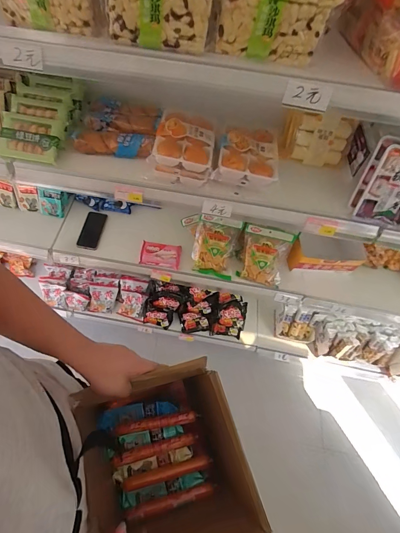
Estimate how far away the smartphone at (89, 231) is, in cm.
112.3
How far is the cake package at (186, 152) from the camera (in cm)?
73.8
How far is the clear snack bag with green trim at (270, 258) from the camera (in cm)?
103.5
